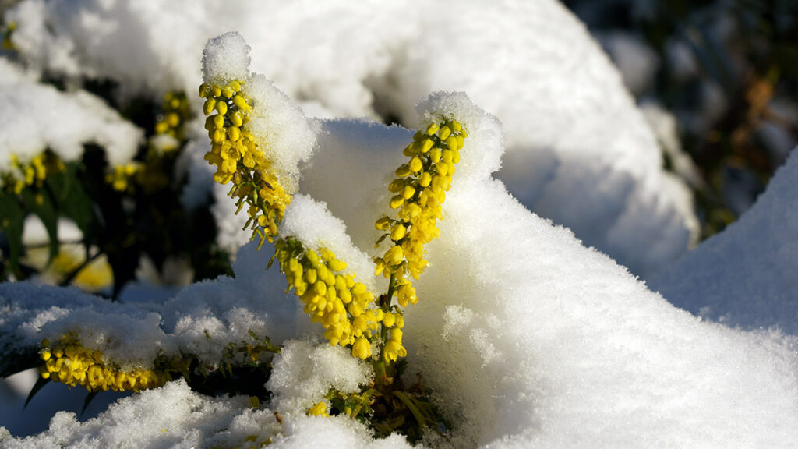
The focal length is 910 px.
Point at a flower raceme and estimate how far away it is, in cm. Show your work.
Pixel: (242, 158)
Edges: (212, 83), (273, 238)
Size in pixels = √((273 - 212)² + (238 - 83)²) = 167 px
Real size ≈ 8.0 cm
Depth = focal length × real size / size in pixels = 910 × 8.0 / 167 = 43.6 cm
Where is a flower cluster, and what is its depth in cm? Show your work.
Pixel: (414, 213)
Edges: (384, 357), (446, 120)
Size in pixels = √((446 - 384)² + (357 - 120)²) = 245 px
Real size ≈ 11.3 cm
Depth = focal length × real size / size in pixels = 910 × 11.3 / 245 = 42.0 cm
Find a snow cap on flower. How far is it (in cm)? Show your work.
Pixel: (226, 58)
Edges: (204, 77), (245, 40)
Size in pixels = √((245 - 204)² + (77 - 40)²) = 55 px
Real size ≈ 2.6 cm
Depth = focal length × real size / size in pixels = 910 × 2.6 / 55 = 43.0 cm
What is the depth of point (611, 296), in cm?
45.2
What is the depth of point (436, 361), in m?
0.47
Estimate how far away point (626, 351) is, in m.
0.43
